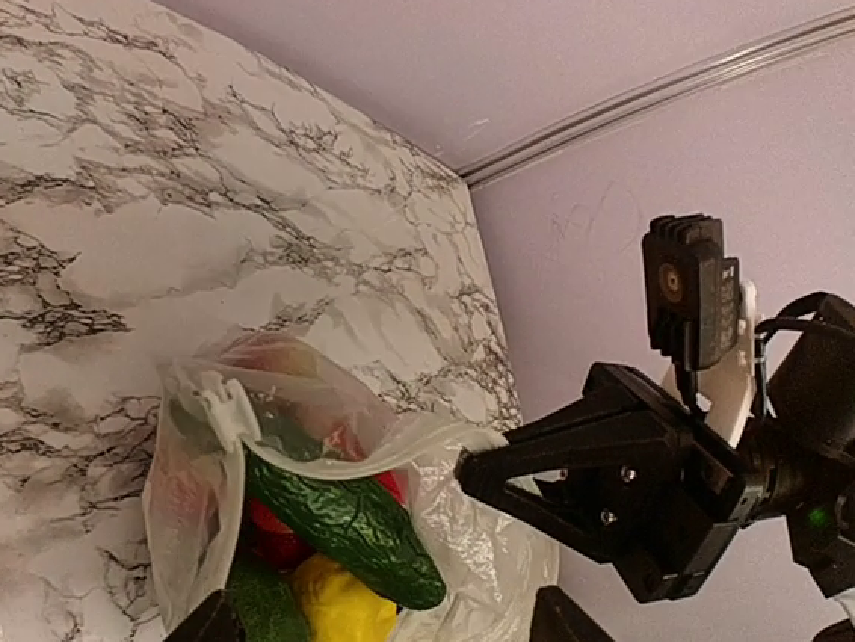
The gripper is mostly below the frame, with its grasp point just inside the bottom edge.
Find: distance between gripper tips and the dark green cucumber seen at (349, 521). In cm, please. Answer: 12 centimeters
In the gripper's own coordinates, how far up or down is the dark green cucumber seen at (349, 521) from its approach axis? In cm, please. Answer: down 7 centimeters
